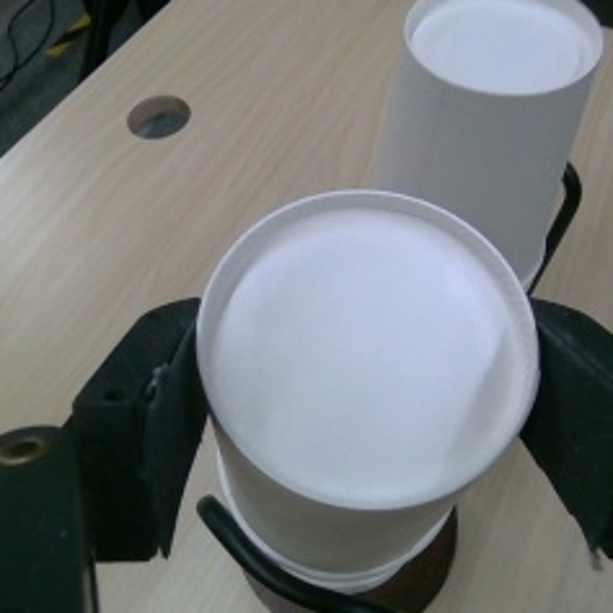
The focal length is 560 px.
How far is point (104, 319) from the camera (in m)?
0.346
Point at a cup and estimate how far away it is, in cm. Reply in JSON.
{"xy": [500, 55], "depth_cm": 14.8}
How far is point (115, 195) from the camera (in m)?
0.398
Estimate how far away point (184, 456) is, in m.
0.086
